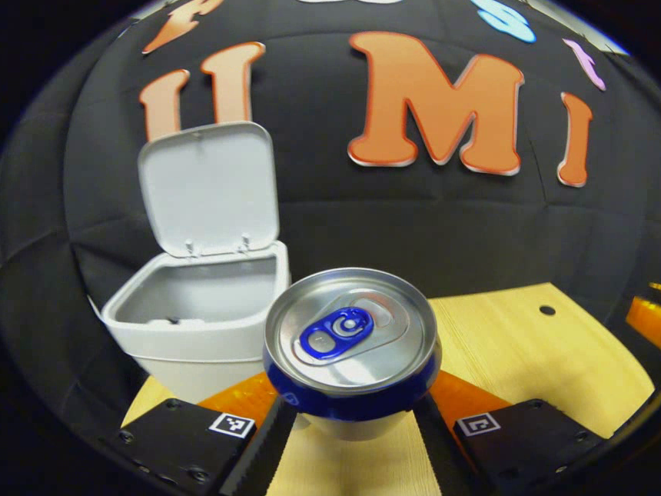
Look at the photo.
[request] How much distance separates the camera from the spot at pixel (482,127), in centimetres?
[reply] about 31.0 centimetres
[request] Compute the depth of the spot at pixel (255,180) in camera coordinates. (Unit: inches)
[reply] about 11.6 inches
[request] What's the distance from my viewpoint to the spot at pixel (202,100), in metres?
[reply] about 0.331 metres
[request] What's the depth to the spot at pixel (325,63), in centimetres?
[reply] about 29.3 centimetres
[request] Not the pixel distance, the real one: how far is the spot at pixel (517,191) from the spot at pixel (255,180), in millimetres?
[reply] about 440 millimetres
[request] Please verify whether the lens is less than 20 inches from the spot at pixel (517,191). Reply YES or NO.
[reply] YES
